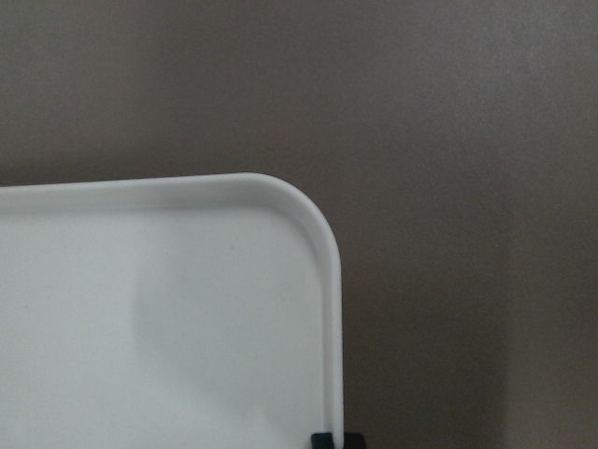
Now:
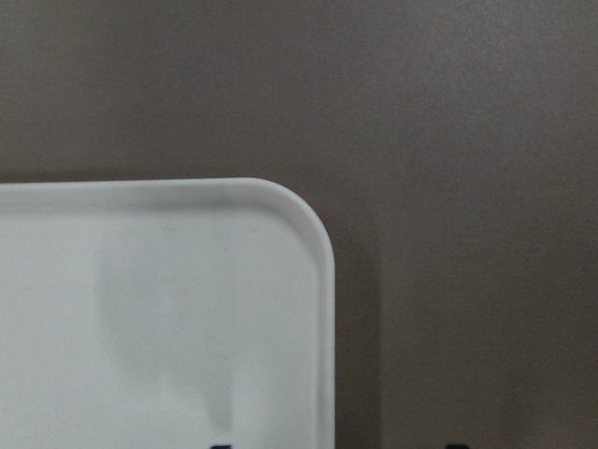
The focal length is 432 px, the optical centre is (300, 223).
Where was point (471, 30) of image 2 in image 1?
[526, 90]
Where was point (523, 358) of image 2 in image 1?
[570, 378]
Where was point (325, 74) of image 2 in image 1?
[397, 124]
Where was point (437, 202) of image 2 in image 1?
[495, 238]
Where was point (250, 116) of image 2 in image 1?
[330, 159]
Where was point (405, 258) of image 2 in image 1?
[466, 287]
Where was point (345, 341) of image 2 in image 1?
[411, 357]
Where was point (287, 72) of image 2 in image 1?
[363, 122]
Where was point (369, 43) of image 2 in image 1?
[436, 99]
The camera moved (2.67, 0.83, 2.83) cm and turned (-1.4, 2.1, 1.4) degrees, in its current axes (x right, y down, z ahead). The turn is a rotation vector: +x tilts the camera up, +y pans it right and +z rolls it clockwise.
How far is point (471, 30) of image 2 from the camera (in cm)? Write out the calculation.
Match in image 1: (526, 90)
Lens distortion: small
Corrected for the turn = (526, 90) rotated by (1.4, -2.1, -1.4) degrees = (505, 76)
Shift in y = 76 - 30 = 46 px
Pixels from centre = 76 - 223 = -147 px
Depth = (focal length * move down - pixels from centre * move ahead) / shift = (432 * 0.83 - (-147) * 2.83) / 46 = (358.56 - (-416.01)) / 46 = 774.57 / 46 = 16.8 cm
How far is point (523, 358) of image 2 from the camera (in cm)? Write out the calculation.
Match in image 1: (570, 378)
Lens distortion: small
Corrected for the turn = (570, 378) rotated by (1.4, -2.1, -1.4) degrees = (550, 357)
Shift in x = 550 - 523 = 27 px
Pixels from centre = 550 - 300 = 250 px
Depth = (focal length * move right - pixels from centre * move ahead) / shift = (432 * 2.67 - 250 * 2.83) / 27 = (1153.44 - 707.5) / 27 = 445.94 / 27 = 16.5 cm
